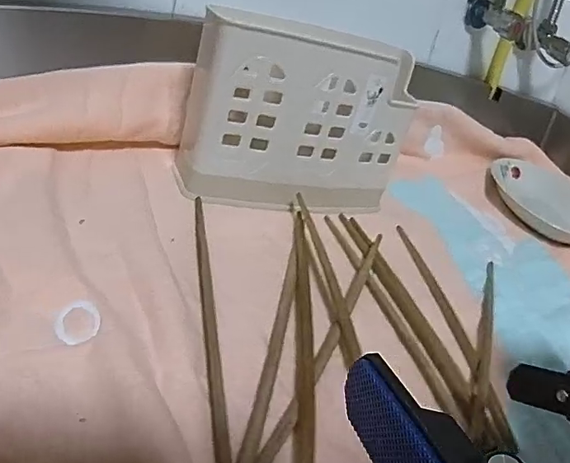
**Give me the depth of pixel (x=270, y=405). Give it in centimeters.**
around 24.6 centimeters

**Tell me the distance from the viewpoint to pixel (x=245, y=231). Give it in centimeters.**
around 37.1 centimeters

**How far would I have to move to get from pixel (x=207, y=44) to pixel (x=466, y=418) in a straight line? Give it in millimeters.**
around 302 millimeters

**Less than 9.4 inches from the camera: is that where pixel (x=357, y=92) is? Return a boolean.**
false

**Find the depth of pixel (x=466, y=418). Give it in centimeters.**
around 28.0 centimeters

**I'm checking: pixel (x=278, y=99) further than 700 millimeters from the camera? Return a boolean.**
false

